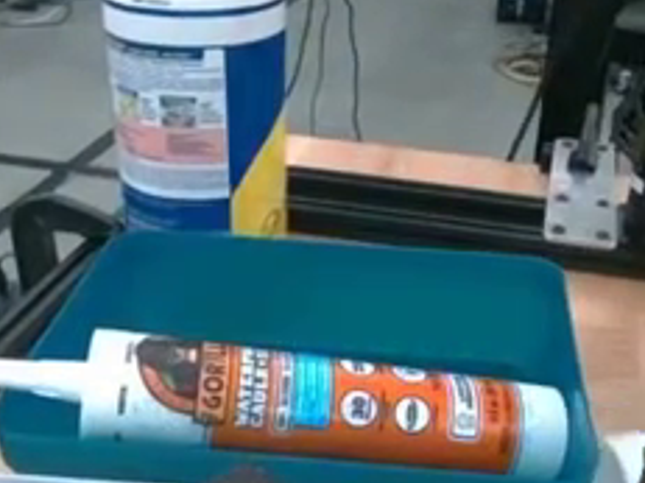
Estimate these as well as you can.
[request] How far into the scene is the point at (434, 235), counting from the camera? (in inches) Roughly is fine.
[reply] Approx. 25 in
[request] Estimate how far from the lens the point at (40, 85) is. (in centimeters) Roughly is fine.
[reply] Approx. 345 cm
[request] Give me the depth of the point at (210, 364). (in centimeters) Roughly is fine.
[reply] Approx. 38 cm
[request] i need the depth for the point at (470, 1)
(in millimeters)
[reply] Approx. 4458 mm
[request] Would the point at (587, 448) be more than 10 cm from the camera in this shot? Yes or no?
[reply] Yes
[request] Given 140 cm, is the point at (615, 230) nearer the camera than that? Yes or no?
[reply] Yes
